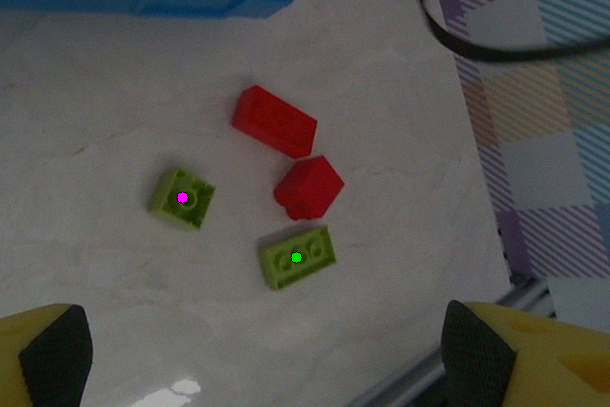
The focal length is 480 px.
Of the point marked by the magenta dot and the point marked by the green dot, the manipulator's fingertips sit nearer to the point marked by the magenta dot.
